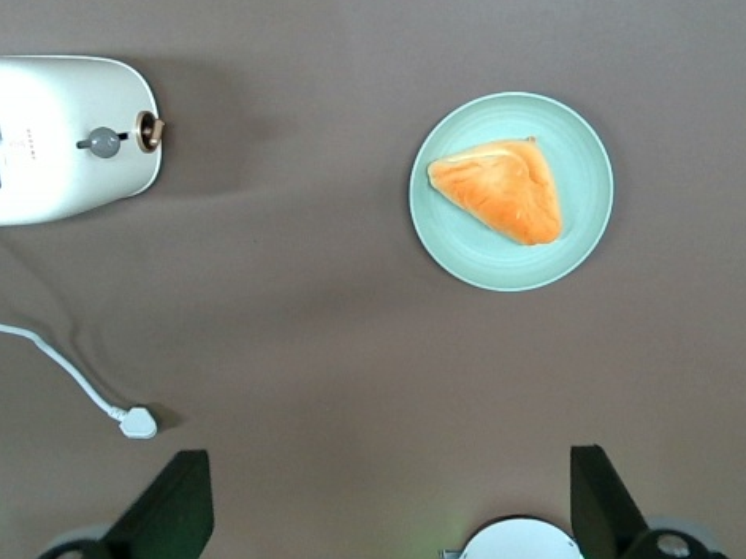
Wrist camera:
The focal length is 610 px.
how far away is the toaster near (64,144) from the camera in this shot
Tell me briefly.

0.461 metres or so.

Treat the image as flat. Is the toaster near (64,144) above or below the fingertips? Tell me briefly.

In the image, the toaster near (64,144) is above the fingertips.

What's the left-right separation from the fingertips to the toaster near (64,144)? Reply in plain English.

0.274 metres to the left to line up with the toaster near (64,144).

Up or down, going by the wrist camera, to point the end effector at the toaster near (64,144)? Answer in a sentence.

The gripper should go up.

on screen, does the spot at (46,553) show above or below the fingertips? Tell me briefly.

In the image, the spot at (46,553) is below the fingertips.

